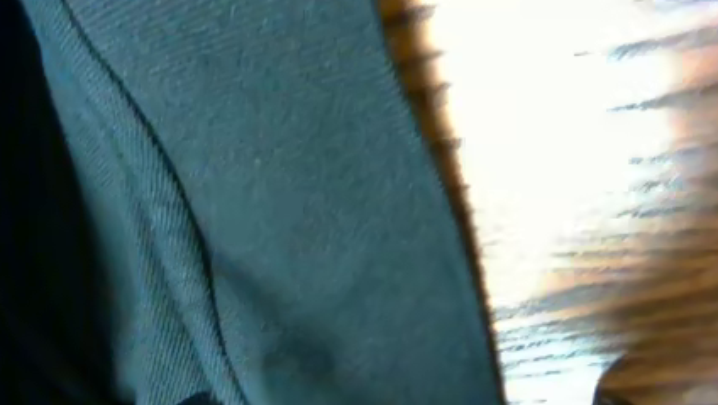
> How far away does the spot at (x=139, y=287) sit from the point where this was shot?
11.4 cm
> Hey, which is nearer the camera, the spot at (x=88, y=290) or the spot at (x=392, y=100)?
The spot at (x=392, y=100)
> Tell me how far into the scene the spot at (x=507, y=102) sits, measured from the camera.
8.8 cm
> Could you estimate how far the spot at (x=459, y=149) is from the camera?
9.4 cm
